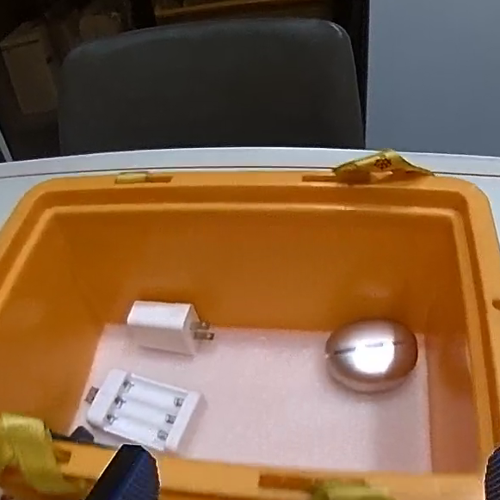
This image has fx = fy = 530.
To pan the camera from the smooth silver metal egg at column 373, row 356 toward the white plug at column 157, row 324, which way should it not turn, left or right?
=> right
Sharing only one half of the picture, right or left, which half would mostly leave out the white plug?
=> right
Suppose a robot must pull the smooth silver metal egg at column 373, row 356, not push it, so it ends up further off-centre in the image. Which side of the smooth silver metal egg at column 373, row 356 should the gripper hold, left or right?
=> right
